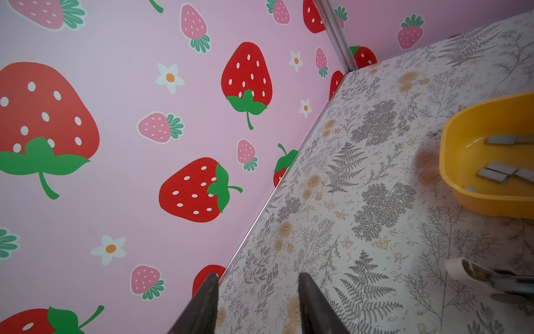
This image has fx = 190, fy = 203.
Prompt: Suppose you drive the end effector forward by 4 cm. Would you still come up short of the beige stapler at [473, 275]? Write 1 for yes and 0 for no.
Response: 1

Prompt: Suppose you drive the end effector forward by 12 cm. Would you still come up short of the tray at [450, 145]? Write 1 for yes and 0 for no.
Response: 1

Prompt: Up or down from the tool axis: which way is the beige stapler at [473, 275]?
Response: down

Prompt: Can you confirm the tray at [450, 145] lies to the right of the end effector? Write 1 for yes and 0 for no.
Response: 1

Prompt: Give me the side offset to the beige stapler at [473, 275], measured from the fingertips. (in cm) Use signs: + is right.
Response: 23.8

